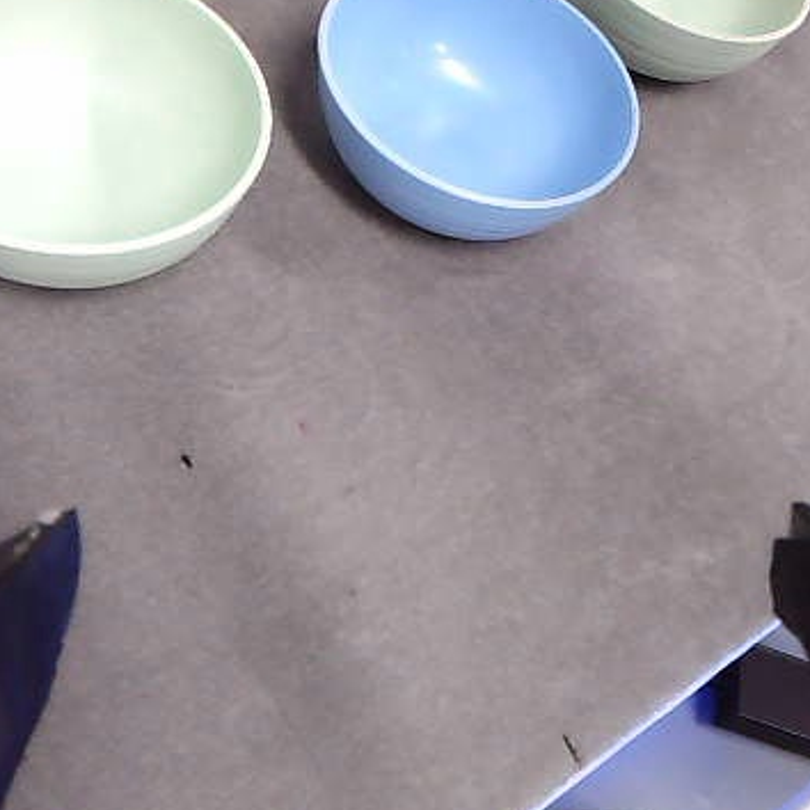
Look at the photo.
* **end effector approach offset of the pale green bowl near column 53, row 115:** 29 centimeters.
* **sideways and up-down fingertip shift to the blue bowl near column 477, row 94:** 2 centimeters to the right, 1 centimeter up.
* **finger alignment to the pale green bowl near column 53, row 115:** 15 centimeters to the left, 1 centimeter up.
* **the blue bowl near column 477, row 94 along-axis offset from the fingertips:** 37 centimeters.
